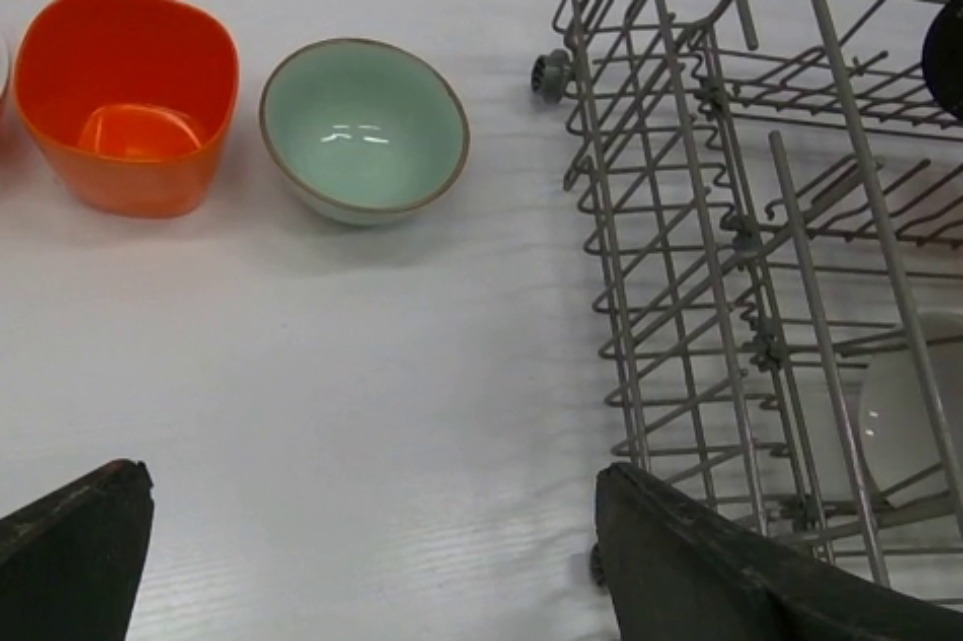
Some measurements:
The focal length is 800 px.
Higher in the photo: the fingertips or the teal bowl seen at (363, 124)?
The teal bowl seen at (363, 124) is higher in the photo.
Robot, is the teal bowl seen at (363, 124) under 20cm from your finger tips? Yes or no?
no
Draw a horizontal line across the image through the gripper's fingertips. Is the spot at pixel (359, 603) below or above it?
In the image, the spot at pixel (359, 603) is below the gripper's fingertips.
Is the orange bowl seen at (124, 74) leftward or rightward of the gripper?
Measured against the claw, the orange bowl seen at (124, 74) lies left.
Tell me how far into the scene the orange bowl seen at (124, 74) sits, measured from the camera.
The depth of the orange bowl seen at (124, 74) is 46.0cm.
